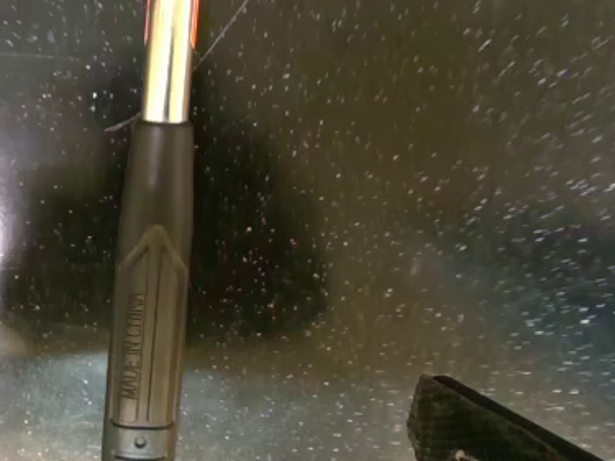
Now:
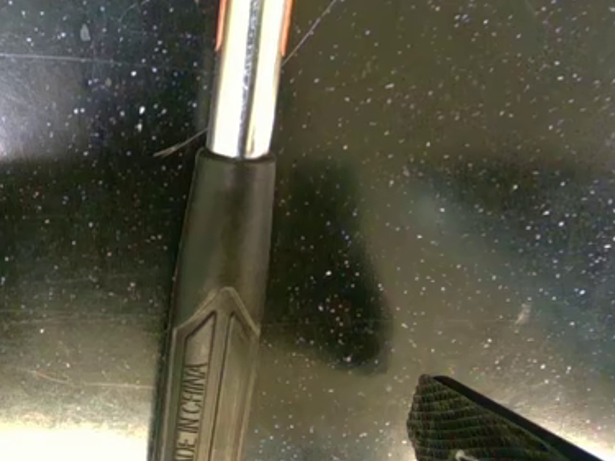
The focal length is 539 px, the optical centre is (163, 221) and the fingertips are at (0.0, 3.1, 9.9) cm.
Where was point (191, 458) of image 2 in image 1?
[135, 379]
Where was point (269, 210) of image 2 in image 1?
[190, 166]
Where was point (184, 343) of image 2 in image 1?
[126, 276]
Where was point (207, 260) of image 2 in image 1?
[141, 206]
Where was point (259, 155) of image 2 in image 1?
[180, 120]
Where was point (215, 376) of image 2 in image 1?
[151, 302]
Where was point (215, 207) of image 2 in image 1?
[147, 162]
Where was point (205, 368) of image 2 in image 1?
[143, 296]
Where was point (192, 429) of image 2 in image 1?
[135, 351]
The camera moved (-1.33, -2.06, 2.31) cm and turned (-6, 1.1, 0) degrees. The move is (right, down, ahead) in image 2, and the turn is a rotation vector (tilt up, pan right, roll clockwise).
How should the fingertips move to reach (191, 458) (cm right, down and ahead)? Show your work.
In image 1: (135, 379)
Lens distortion: small
Corrected for the turn = (135, 379) rotated by (6, -1.1, 0) degrees = (125, 319)
Disparity in y = 319 - 458 = -139 px
Pixels from centre = 319 - 221 = 98 px
Depth = (focal length · move down - pixels from centre · move ahead) / disparity = (539 · (-2.06) - 98 · 2.31) / (-139) = (-1110.34 - 226.38) / (-139) = -1336.72 / (-139) = 9.6 cm
Right of the camera = (x - centre x) · depth / focal length = (191 - 163) · 9.6 / 539 = 0.5 cm
Down from the camera = (y - centre y) · depth / focal length = (458 - 221) · 9.6 / 539 = 4.2 cm
Offset = (right, down, depth) - fingertips = (0.5, 4.2, 9.6) - (0.0, 3.1, 9.9) = (0.5, 1.1, -0.3) cm
Is that point where the fingertips would close? yes
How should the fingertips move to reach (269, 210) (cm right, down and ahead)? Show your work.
In image 1: (190, 166)
Lens distortion: small
Corrected for the turn = (190, 166) rotated by (6, -1.1, 0) degrees = (180, 108)
Disparity in y = 108 - 210 = -102 px
Pixels from centre = 108 - 221 = -113 px
Depth = (focal length · move down - pixels from centre · move ahead) / disparity = (539 · (-2.06) - (-113) · 2.31) / (-102) = (-1110.34 - (-261.03)) / (-102) = -849.31 / (-102) = 8.3 cm
Right of the camera = (x - centre x) · depth / focal length = (269 - 163) · 8.3 / 539 = 1.6 cm
Down from the camera = (y - centre y) · depth / focal length = (210 - 221) · 8.3 / 539 = -0.2 cm
Offset = (right, down, depth) - fingertips = (1.6, -0.2, 8.3) - (0.0, 3.1, 9.9) = (1.6, -3.3, -1.6) cm
Is that point where the fingertips would close? no
